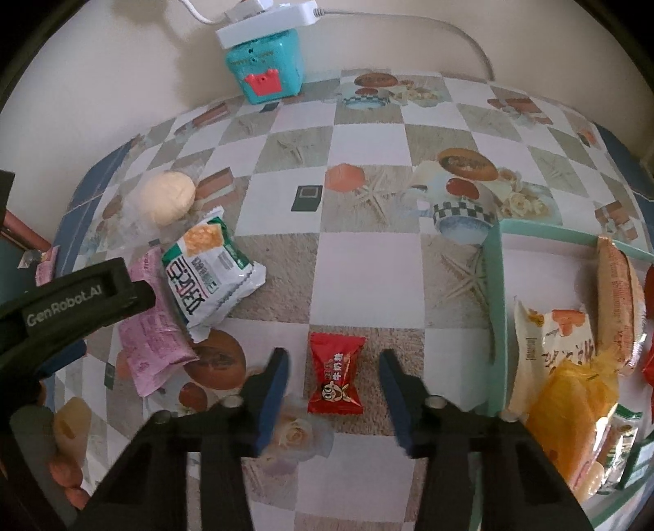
I want to know how far the spot at pixel <502, 121> is from the camera. (Unit: m) No need to be exact. Reply in plain English.
Answer: The distance between the camera and the spot at pixel <502, 121> comes out to 0.18 m.
Which has the larger distance to the camera, the teal tray near <497, 286> or the spot at pixel <214, 300>? Reply in plain English.
Answer: Between the teal tray near <497, 286> and the spot at pixel <214, 300>, the more distant from the lens is the spot at pixel <214, 300>.
Depth reading at the small red wrapped candy near <334, 376> in m? No need to be exact. Reply in plain English.
Answer: By my estimate, the small red wrapped candy near <334, 376> is 0.12 m from the camera.
